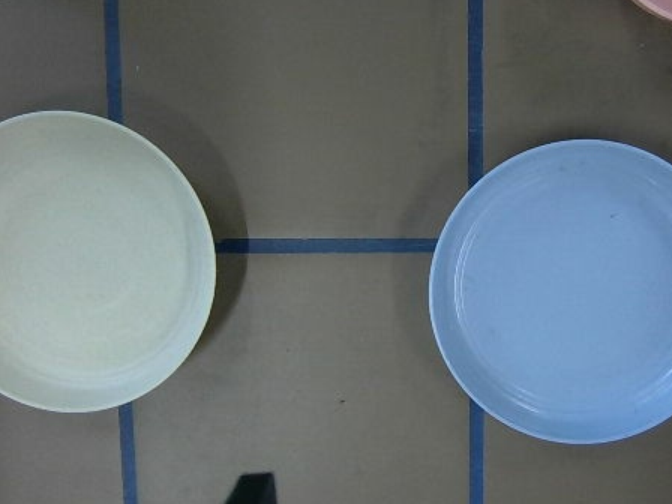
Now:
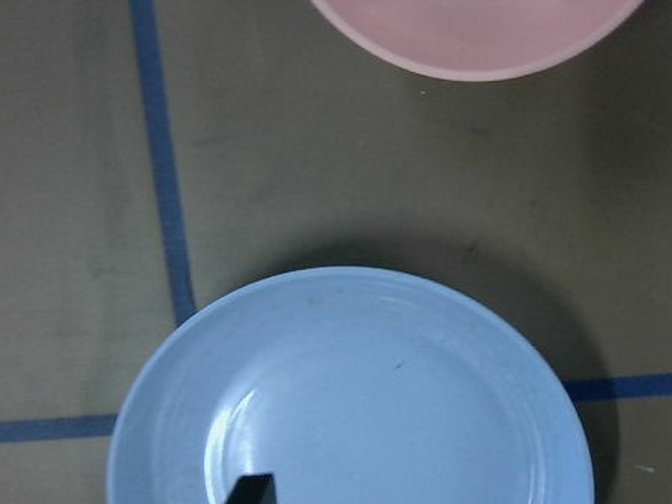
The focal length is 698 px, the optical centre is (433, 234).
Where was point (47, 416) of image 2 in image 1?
[373, 237]
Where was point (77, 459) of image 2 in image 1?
[389, 269]
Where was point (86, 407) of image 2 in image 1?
[401, 233]
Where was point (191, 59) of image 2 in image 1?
[501, 14]
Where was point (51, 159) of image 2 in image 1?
[405, 69]
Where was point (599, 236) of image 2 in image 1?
out of view
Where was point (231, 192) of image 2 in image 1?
[515, 98]
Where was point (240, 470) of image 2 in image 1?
[500, 280]
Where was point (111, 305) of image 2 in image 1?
[428, 165]
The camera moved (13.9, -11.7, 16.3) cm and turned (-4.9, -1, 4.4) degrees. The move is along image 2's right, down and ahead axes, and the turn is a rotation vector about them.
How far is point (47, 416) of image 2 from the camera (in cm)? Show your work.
Same point in image 1: (373, 237)
Lens distortion: small
With the camera's turn undone = (373, 237) rotated by (4.9, 1, -4.4) degrees = (383, 181)
Disparity in x = 383 - 47 = 336 px
Pixels from centre = 383 - 433 = -50 px
Depth = (focal length × move right - pixels from centre × move ahead) / disparity = (698 × 13.9 - (-50) × 16.3) / 336 = (9702.2 - (-815)) / 336 = 10517.2 / 336 = 31.3 cm
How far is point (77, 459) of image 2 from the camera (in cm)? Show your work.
Same point in image 1: (389, 269)
Lens distortion: small
With the camera's turn undone = (389, 269) rotated by (4.9, 1, -4.4) degrees = (402, 212)
Disparity in x = 402 - 77 = 325 px
Pixels from centre = 402 - 433 = -31 px
Depth = (focal length × move right - pixels from centre × move ahead) / disparity = (698 × 13.9 - (-31) × 16.3) / 325 = (9702.2 - (-505.3)) / 325 = 10207.5 / 325 = 31.4 cm
